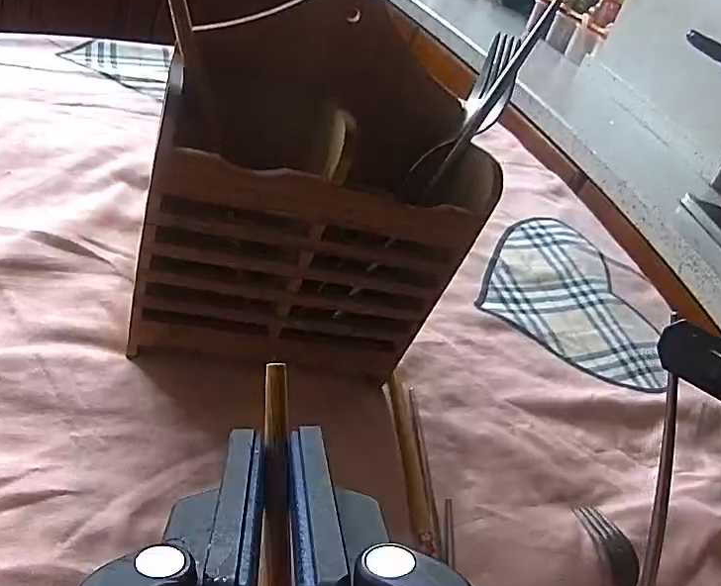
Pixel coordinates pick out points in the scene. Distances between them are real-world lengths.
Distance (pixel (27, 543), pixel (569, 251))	48 cm
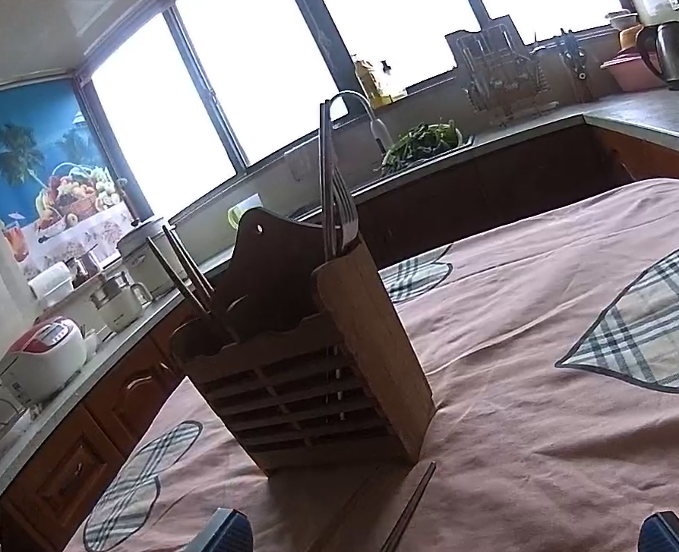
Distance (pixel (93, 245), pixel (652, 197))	236 cm
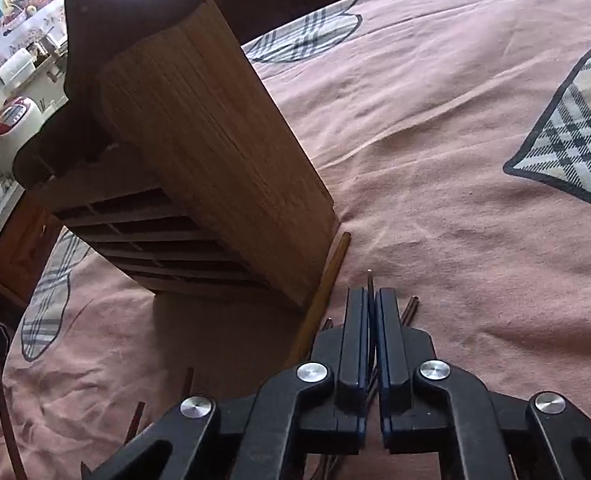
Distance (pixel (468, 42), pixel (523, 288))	21 cm
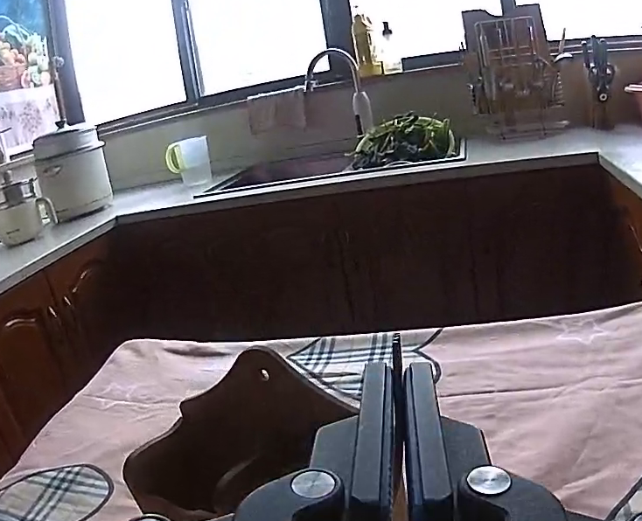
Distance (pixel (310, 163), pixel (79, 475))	143 cm
